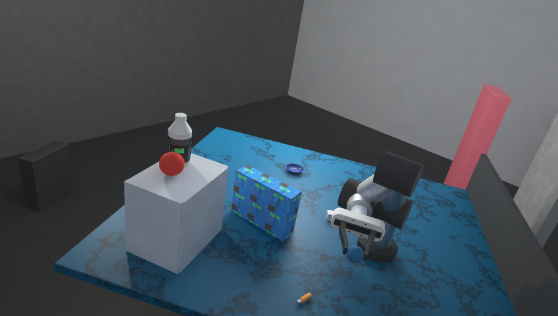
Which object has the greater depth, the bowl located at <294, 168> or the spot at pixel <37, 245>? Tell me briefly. The spot at pixel <37, 245>, by depth.
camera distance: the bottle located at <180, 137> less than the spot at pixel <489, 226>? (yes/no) yes
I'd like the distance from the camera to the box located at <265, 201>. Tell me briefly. It's 47.2 inches away.
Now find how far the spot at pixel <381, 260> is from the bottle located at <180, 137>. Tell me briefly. Somewhere around 27.9 inches.
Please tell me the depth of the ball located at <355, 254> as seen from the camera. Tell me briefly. Around 36.0 inches.
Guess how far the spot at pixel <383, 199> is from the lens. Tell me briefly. The depth is 43.5 inches.
